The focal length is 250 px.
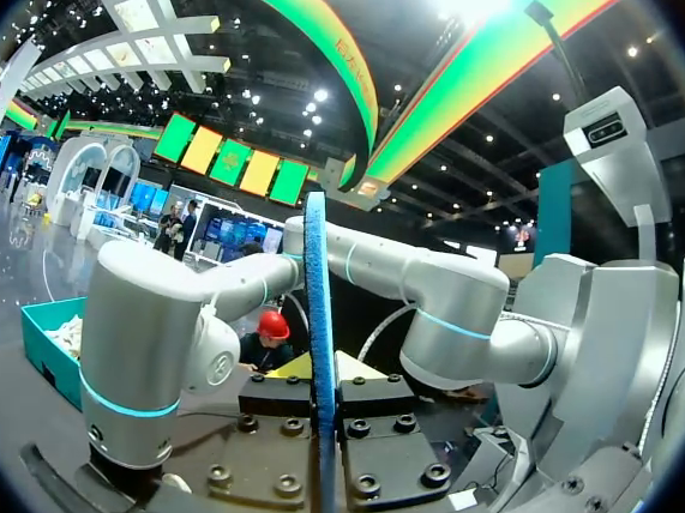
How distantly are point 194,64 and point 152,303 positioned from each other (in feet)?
20.876

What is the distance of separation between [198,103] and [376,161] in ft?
17.464

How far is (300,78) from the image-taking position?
4.428 meters

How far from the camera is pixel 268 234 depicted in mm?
6475

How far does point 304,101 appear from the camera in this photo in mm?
5130

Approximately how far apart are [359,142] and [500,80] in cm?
351.2

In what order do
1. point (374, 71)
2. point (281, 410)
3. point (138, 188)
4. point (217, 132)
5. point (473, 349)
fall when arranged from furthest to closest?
point (217, 132) > point (138, 188) > point (374, 71) > point (473, 349) > point (281, 410)

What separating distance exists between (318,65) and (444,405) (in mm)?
5554

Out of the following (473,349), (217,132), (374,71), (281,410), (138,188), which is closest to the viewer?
(281,410)

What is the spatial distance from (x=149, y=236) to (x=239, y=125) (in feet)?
13.417

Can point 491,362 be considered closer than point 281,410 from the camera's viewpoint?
No

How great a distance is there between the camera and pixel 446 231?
7420 millimetres

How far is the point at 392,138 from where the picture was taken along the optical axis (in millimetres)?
5067

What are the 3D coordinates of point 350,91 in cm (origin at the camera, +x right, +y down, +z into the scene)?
(16.9, -297.8, 389.6)

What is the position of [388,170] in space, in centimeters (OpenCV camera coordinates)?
(118.6, -222.4, 627.3)

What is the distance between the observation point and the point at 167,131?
531.5cm

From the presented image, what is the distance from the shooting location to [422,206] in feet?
24.466

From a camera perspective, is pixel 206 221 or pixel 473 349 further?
pixel 206 221

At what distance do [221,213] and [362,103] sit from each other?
14.784 feet

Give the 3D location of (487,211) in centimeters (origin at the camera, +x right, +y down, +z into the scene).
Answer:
(457.5, -142.3, 699.9)

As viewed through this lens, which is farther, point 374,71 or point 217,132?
point 217,132

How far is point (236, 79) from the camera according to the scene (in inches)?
184.00

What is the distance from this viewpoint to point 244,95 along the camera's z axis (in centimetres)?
520.4
